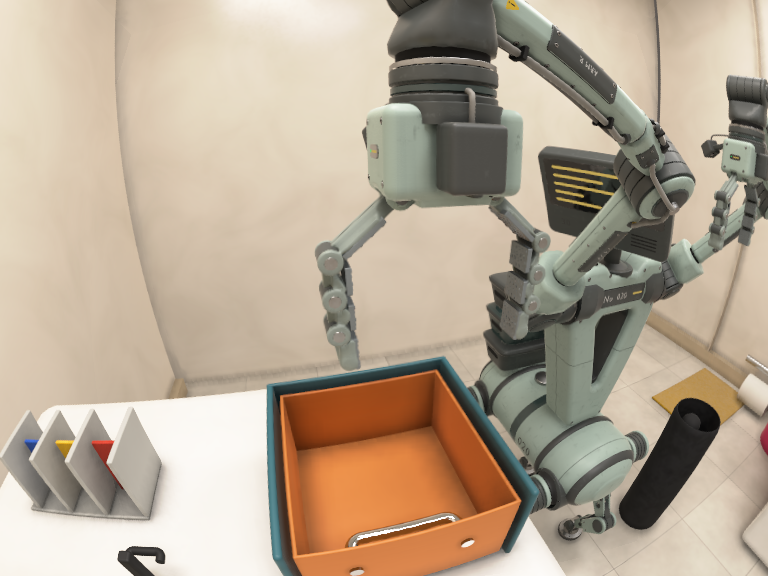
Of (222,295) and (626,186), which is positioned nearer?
(626,186)

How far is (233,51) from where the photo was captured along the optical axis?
132.4 centimetres

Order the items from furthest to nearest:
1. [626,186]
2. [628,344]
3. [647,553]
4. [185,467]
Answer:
[647,553], [628,344], [185,467], [626,186]

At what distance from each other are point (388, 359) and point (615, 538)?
1499 millimetres

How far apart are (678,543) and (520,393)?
0.974m

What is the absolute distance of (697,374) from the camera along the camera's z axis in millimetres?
1688

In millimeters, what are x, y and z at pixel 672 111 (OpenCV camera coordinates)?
(1947, -1191, 1797)

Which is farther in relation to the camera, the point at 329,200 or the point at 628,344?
the point at 329,200

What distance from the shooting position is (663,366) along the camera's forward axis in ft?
6.022

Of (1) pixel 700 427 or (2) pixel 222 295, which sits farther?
(2) pixel 222 295

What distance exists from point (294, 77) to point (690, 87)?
7.901 ft

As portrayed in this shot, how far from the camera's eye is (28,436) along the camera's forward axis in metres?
0.312

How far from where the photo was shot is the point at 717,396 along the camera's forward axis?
4.858ft

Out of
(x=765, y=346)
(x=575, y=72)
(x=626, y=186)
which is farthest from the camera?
(x=765, y=346)

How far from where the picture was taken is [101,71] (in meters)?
1.030

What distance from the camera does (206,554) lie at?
0.303 m

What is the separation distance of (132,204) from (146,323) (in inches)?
22.37

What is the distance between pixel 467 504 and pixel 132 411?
1.344 ft

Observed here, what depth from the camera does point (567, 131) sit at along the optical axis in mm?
1866

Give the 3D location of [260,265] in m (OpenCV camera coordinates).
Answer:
(-0.600, -0.109, 1.748)

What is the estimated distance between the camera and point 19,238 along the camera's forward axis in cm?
64.9

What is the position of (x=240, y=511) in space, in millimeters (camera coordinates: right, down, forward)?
(-169, 263, 364)

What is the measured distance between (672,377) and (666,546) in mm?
1189
